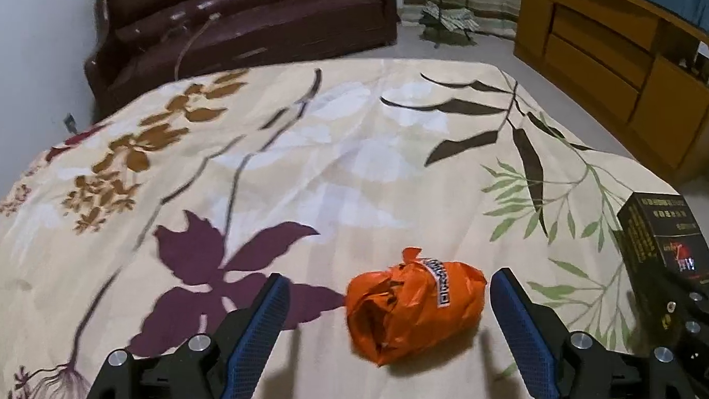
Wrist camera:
<question>From the image, estimate how long the crumpled orange wrapper really is. (in mm) Number only.</question>
<answer>57</answer>
<question>whats closer to the camera the flowered tablecloth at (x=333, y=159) or the wooden sideboard</question>
<answer>flowered tablecloth</answer>
<question>Need to know the nearer one: the brown sofa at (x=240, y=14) or the crumpled orange wrapper.</question>
<answer>crumpled orange wrapper</answer>
